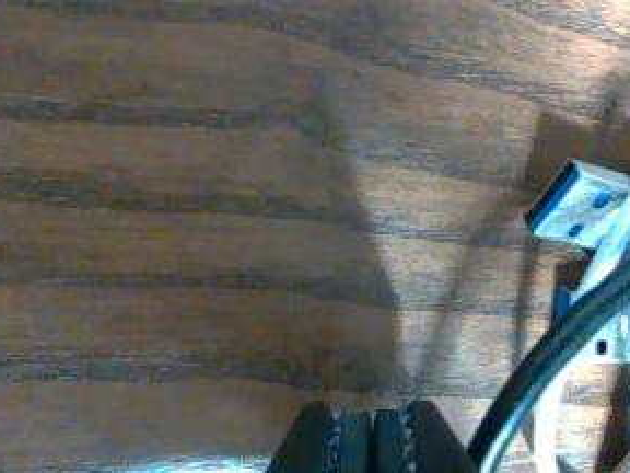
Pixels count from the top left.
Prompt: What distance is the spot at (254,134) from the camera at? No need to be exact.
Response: 9 cm

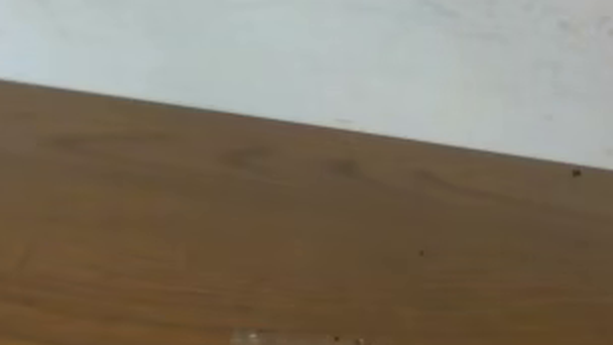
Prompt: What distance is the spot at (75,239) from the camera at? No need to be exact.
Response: 40 cm

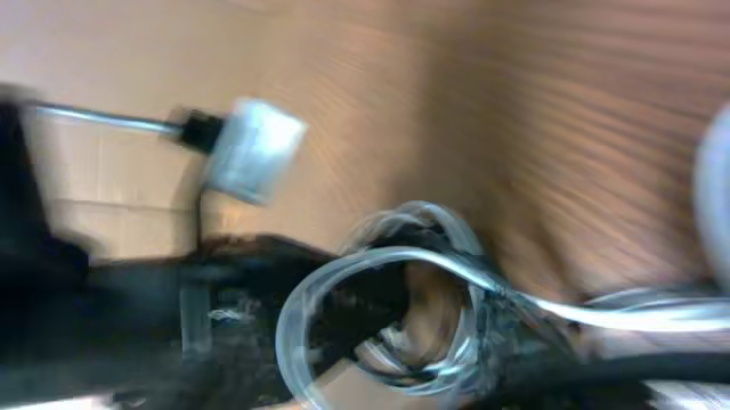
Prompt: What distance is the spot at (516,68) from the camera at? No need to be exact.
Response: 15 cm

